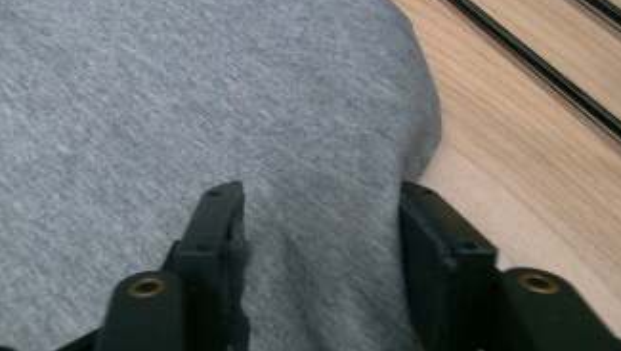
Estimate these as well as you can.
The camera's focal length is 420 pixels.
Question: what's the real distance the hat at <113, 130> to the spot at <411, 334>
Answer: around 0.086 m

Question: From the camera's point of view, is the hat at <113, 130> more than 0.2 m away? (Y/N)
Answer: N

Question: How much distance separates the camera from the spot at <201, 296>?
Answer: around 0.066 m

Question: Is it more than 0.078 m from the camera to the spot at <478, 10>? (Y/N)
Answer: Y

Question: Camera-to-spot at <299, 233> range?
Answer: around 0.091 m

